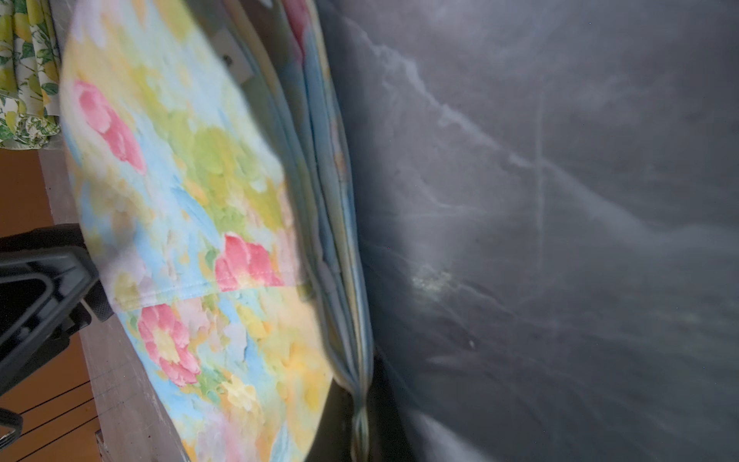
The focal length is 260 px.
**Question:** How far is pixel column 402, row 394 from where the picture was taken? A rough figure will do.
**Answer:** 0.09 m.

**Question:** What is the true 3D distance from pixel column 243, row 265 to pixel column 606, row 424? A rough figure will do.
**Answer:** 0.11 m.

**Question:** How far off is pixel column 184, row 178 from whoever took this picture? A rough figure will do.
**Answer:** 0.10 m.

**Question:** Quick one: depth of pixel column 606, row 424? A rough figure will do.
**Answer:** 0.06 m.

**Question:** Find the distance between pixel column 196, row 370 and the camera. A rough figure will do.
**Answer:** 0.13 m.

